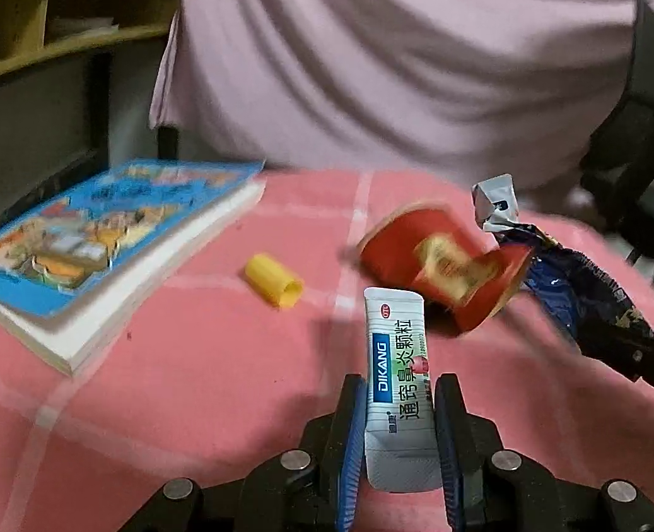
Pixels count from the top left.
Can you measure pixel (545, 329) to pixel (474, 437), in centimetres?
Just about 15.5 centimetres.

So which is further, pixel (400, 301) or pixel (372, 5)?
Pixel (372, 5) is deeper.

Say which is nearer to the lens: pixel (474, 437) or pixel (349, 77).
I'd say pixel (474, 437).

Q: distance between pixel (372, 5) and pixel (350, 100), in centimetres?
I'd say 25.3 centimetres.

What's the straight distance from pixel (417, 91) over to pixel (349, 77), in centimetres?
Somewhere around 17.3 centimetres.

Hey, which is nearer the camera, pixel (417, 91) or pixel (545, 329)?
It's pixel (545, 329).

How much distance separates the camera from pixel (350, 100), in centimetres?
About 90.9 centimetres from the camera.

